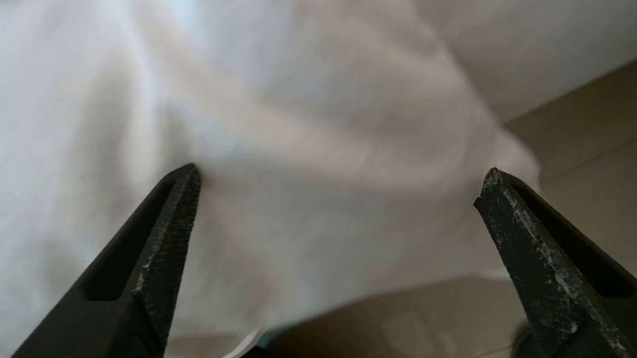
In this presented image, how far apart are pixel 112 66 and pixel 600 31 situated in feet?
0.77

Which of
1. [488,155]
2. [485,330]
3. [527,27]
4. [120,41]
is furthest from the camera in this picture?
[485,330]

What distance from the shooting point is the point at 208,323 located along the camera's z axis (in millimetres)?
150

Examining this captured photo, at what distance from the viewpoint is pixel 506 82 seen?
8.98 inches

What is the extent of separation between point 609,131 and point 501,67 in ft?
1.63

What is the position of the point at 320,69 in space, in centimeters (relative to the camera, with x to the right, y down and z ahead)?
(0.0, -3.1, 11.2)

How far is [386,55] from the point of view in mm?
118

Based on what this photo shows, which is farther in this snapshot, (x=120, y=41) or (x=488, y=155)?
(x=488, y=155)

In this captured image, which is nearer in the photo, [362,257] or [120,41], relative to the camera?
[120,41]

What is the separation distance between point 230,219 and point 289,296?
43mm

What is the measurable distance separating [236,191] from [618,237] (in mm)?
643

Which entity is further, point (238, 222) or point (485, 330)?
point (485, 330)

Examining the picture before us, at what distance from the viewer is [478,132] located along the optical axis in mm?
130

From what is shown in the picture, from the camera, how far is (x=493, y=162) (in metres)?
0.13

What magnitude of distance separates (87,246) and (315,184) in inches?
2.99

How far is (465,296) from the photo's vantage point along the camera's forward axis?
0.65 m

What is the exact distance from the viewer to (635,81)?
0.57 metres

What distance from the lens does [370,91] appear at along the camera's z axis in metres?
0.12

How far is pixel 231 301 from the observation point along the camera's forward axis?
14.8cm

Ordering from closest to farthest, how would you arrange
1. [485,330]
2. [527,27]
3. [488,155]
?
[488,155] < [527,27] < [485,330]

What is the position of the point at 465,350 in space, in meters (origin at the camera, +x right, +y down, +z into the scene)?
(0.243, 0.285, 0.642)

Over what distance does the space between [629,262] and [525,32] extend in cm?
54.0

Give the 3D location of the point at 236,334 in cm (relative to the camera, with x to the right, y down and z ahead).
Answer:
(-3.4, 6.4, 15.7)
